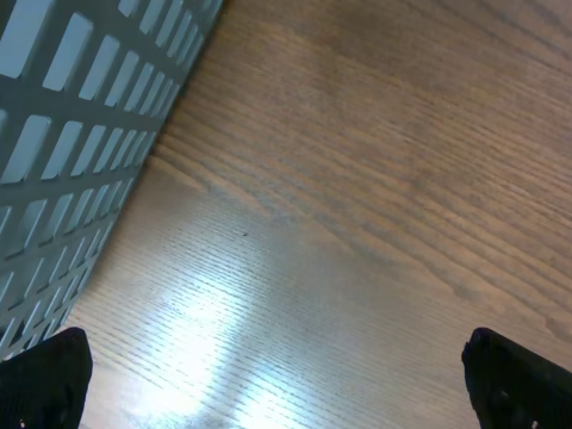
**Is the grey basket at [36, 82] less than 3 in from where the fingers end?**
no

